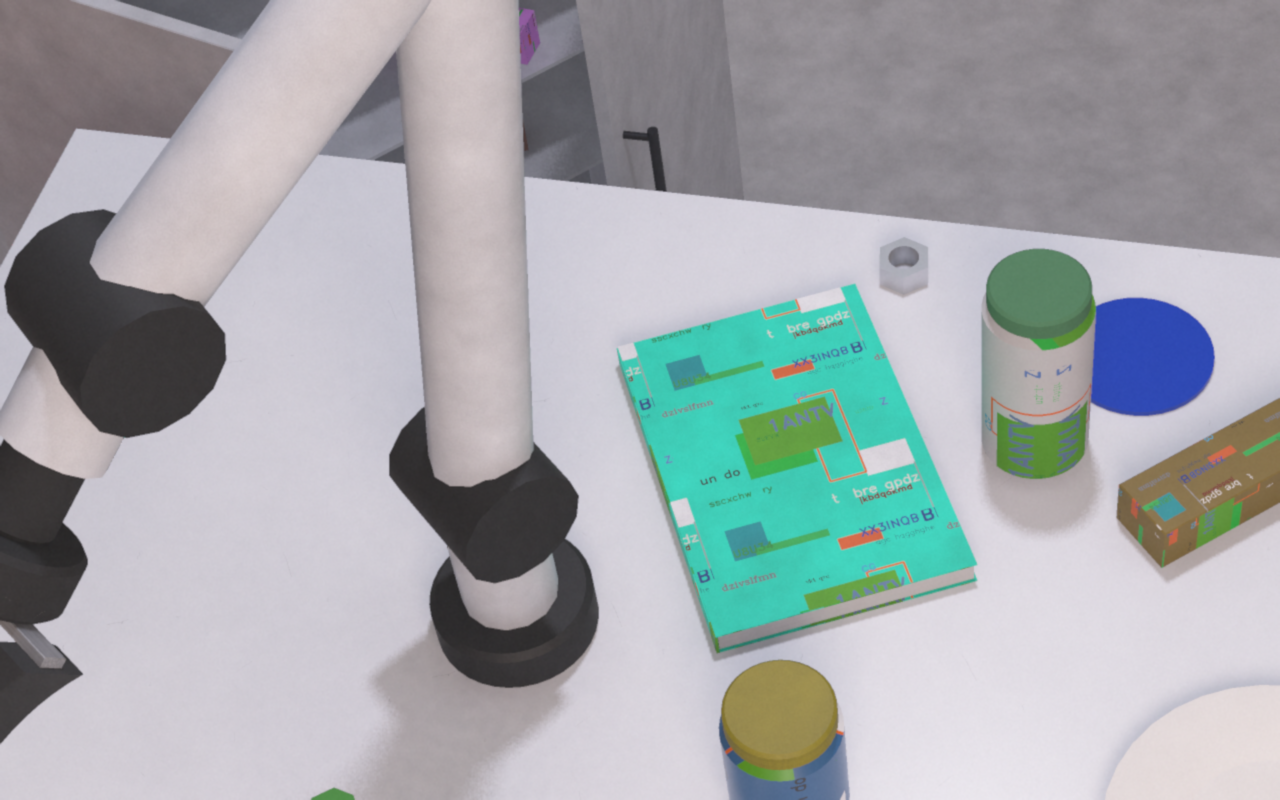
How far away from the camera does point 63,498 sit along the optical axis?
3.812 feet

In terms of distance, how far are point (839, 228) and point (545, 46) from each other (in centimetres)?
103.2

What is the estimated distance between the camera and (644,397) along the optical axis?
1.553 m

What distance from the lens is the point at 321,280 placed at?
1.674m

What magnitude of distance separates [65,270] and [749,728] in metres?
0.435

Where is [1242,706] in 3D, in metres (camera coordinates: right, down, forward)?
(0.341, 0.174, 1.368)

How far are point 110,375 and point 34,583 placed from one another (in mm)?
114

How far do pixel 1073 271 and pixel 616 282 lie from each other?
358 mm

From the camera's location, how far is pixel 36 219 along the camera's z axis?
5.720 feet

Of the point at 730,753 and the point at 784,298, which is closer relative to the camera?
the point at 730,753

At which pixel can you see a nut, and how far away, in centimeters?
(900, 256), 162.1 centimeters

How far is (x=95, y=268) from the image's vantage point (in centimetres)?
112.6

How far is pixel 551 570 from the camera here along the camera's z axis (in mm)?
1423

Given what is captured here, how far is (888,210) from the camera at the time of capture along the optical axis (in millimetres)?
2886

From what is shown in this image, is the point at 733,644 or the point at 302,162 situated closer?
the point at 302,162

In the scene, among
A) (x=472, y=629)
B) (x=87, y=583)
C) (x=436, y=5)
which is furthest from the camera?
(x=87, y=583)

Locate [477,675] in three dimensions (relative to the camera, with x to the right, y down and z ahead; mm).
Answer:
(-97, 164, 1438)

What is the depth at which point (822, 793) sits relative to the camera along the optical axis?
4.311ft
